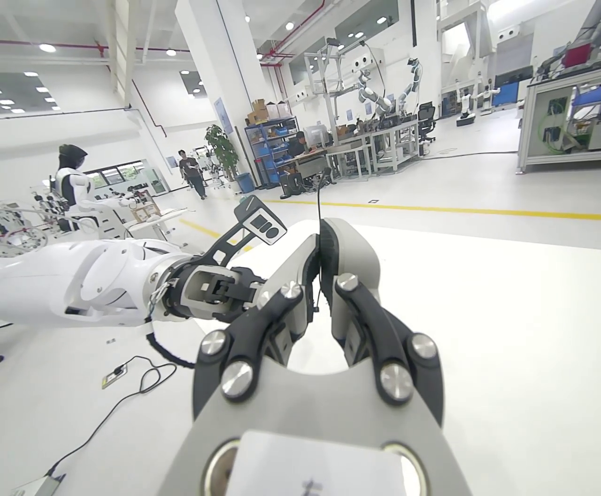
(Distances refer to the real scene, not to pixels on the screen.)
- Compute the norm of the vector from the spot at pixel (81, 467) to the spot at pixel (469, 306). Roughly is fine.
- 1.65 meters
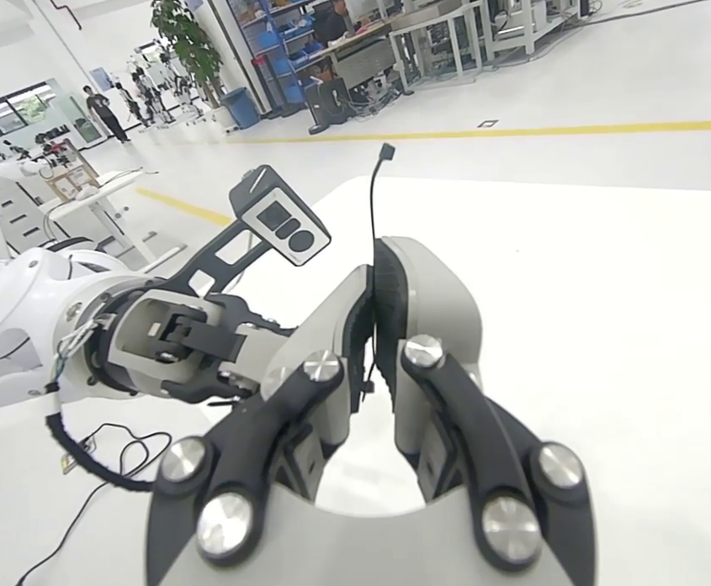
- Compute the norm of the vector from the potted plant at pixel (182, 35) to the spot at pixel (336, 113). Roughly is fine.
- 2.29 meters
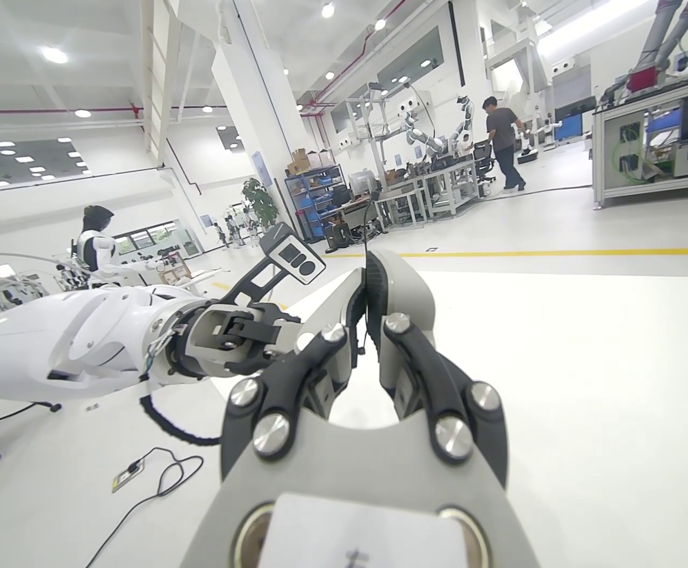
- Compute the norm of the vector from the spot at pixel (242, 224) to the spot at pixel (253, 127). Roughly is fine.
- 2.68 meters
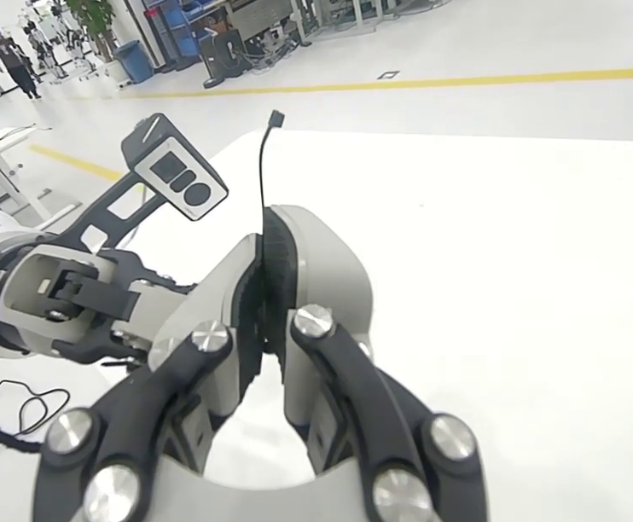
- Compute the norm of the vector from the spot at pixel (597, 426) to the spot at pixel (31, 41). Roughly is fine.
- 7.02 meters
